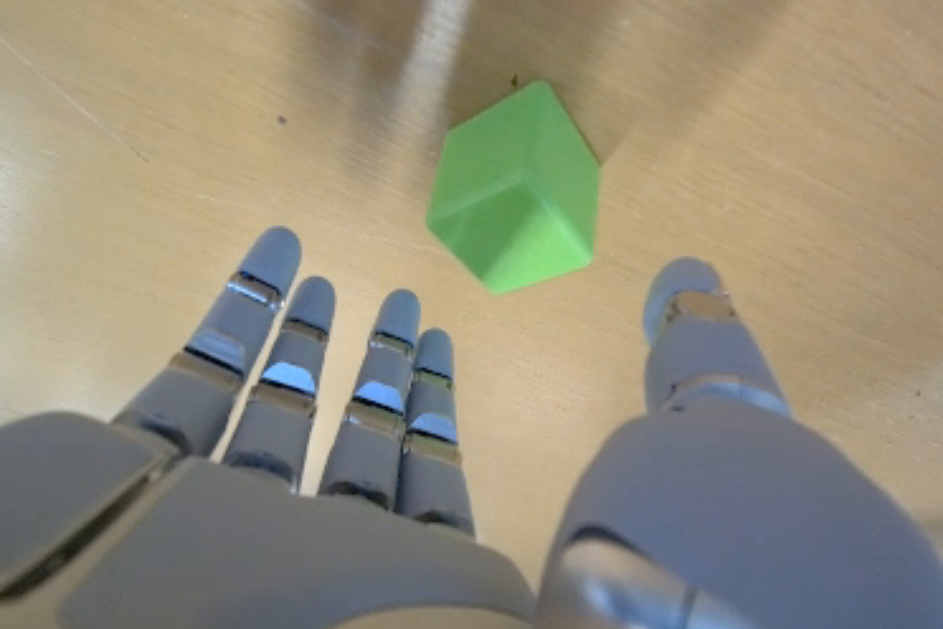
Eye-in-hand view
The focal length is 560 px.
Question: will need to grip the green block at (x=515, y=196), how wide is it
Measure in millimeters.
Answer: Roughly 58 millimeters.

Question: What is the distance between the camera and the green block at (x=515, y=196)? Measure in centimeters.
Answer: Maybe 16.4 centimeters.

